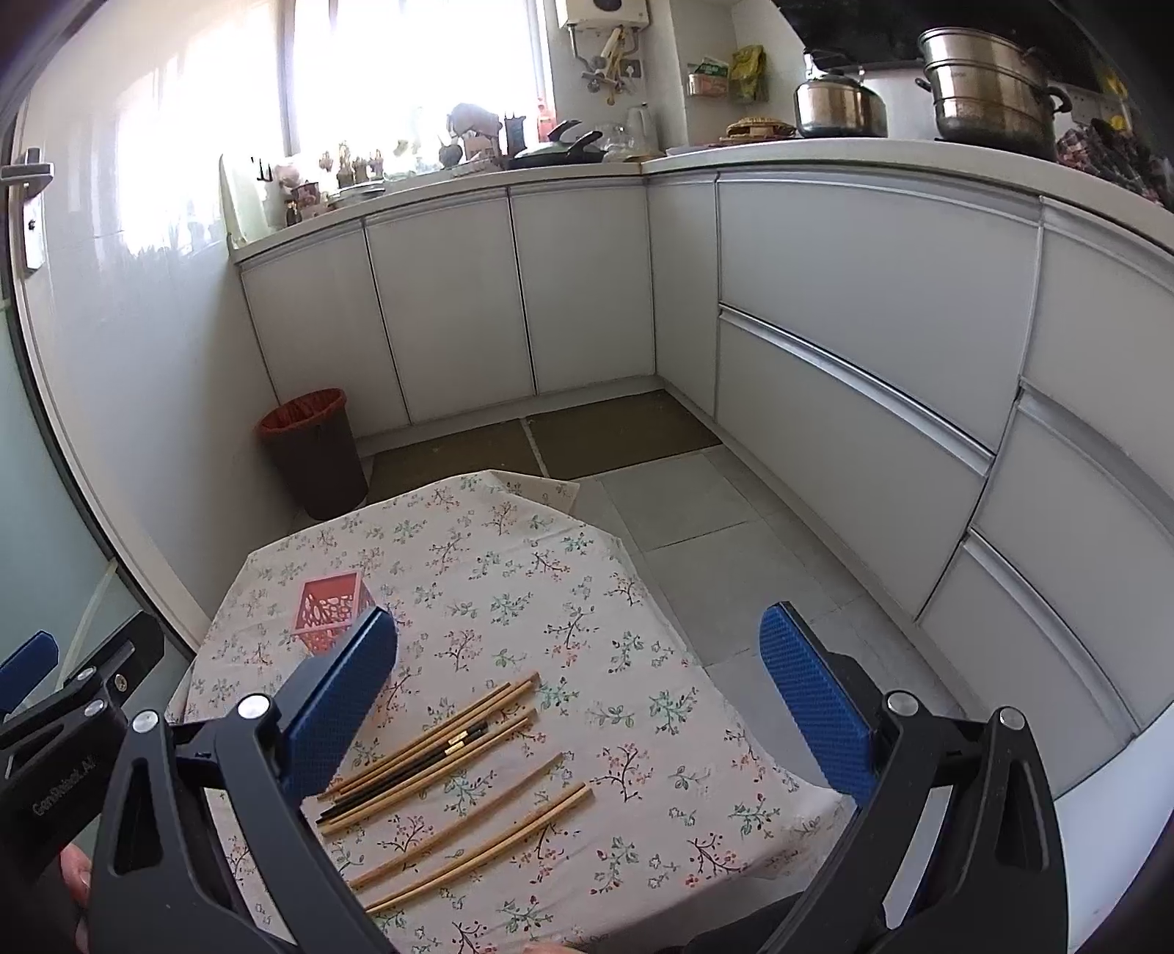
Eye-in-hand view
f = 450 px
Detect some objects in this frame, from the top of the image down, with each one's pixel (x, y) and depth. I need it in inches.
brown floor mat: [596, 437]; 51.7 in
brown trash can: [309, 438]; 38.4 in
brown floor mat: [505, 446]; 52.2 in
pink plastic basket: [327, 607]; 17.0 in
black chopstick: [431, 758]; 13.6 in
wooden chopstick: [381, 803]; 12.0 in
wooden chopstick: [543, 817]; 11.8 in

